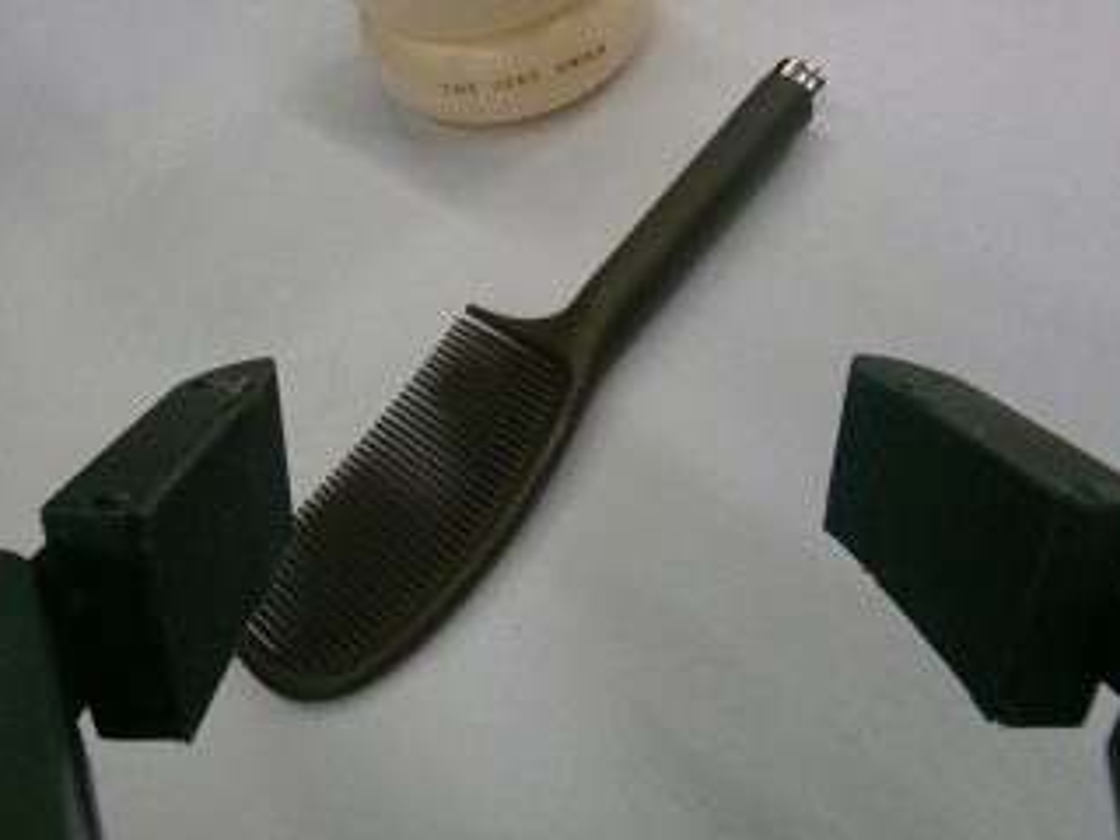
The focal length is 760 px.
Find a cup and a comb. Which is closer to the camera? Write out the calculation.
Cup: at (502, 54), depth ≈ 22.8 cm
Comb: at (502, 421), depth ≈ 19.3 cm
Depths: 19.3 < 22.8
Closer to the camera: comb
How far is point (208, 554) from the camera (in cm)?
8.0
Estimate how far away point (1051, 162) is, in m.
0.20
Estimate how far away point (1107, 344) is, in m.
0.17
